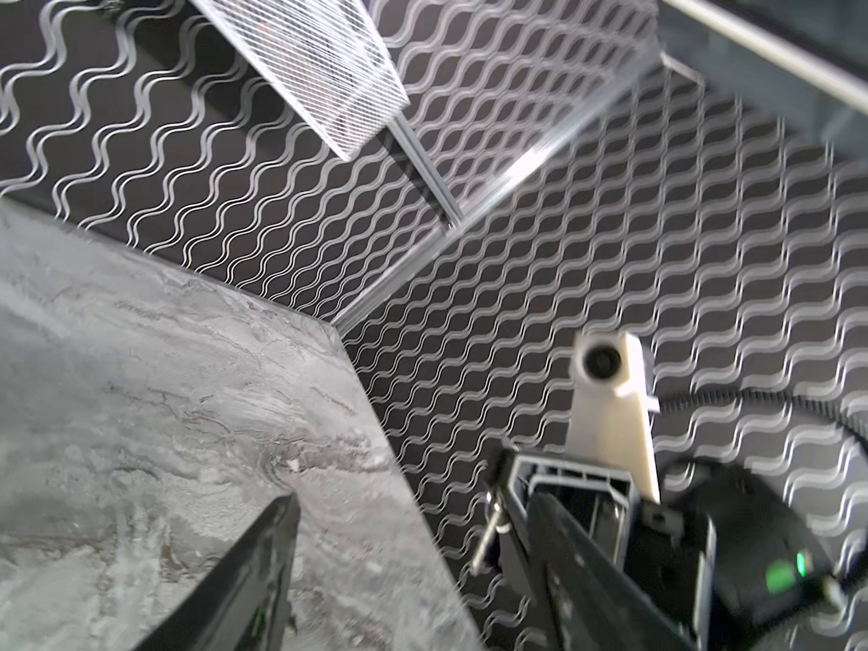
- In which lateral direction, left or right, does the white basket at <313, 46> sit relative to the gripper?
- Left, I think.
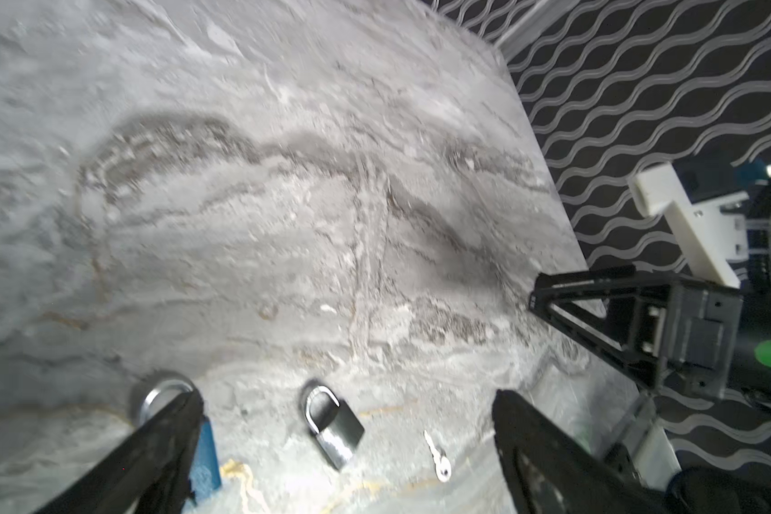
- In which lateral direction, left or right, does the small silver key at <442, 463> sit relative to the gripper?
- Right, I think.
